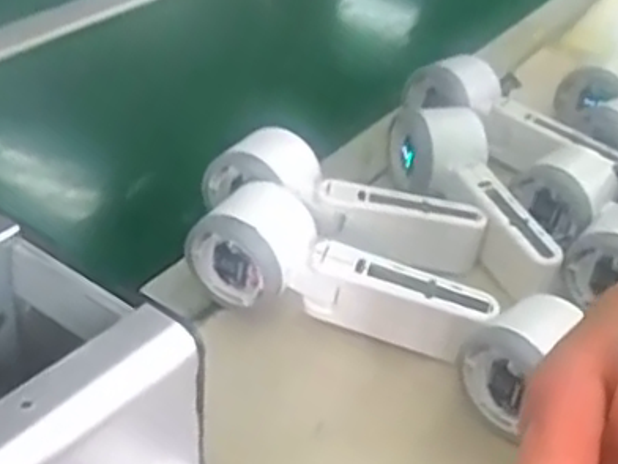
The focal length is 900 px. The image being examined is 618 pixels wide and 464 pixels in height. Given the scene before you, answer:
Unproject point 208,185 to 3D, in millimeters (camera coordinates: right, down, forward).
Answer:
(-60, -28, 547)

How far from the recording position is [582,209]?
0.538 meters

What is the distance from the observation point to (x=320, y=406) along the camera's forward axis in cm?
45.2

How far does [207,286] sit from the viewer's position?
1.649ft

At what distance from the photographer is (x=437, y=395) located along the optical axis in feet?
1.539

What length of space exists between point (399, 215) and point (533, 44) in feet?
1.229

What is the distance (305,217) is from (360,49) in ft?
4.562

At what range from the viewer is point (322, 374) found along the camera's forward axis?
0.470 meters

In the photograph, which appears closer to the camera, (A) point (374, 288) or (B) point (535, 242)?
(A) point (374, 288)

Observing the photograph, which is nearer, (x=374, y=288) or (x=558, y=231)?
(x=374, y=288)

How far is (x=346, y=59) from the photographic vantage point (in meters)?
1.893

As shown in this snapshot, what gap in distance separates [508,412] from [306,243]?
0.140 metres

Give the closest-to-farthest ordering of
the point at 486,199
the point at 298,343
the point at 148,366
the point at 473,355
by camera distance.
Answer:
the point at 148,366 < the point at 473,355 < the point at 298,343 < the point at 486,199

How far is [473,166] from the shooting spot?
1.844 feet

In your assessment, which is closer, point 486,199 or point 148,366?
point 148,366

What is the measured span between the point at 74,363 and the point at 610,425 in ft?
0.513

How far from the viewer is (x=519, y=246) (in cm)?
51.2

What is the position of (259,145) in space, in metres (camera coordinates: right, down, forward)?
(-0.029, -0.051, 0.535)

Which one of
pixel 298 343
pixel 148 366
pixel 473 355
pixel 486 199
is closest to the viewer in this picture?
pixel 148 366

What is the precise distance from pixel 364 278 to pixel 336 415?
0.071 meters

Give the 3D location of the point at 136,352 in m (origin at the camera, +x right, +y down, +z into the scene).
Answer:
(-0.051, 0.036, 0.272)

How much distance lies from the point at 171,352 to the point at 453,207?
11.33 inches

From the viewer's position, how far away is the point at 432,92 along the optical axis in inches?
25.54
